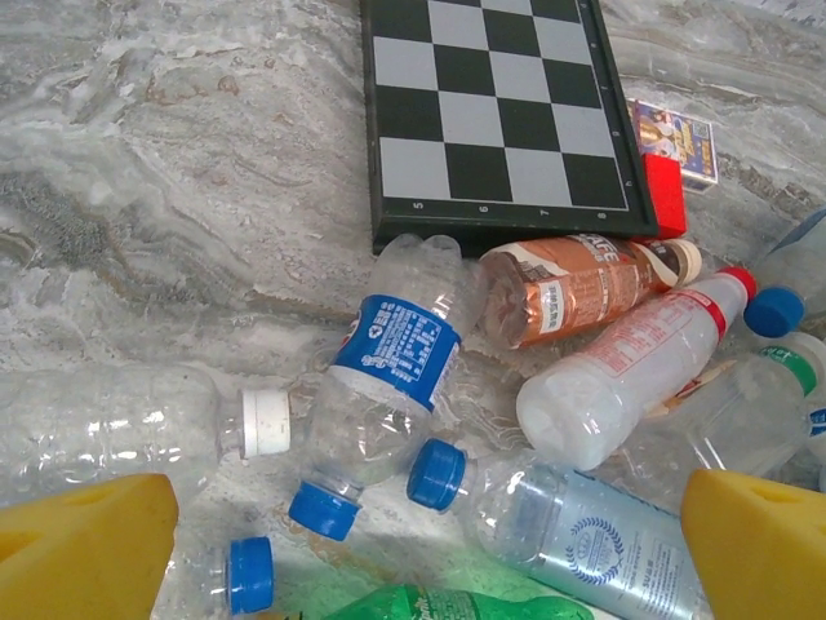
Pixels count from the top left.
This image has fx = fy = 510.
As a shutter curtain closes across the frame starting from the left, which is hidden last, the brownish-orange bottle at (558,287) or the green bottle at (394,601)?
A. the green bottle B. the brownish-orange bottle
B
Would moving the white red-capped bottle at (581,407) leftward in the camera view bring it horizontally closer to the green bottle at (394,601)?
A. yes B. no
A
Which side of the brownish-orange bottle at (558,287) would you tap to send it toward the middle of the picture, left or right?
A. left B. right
B
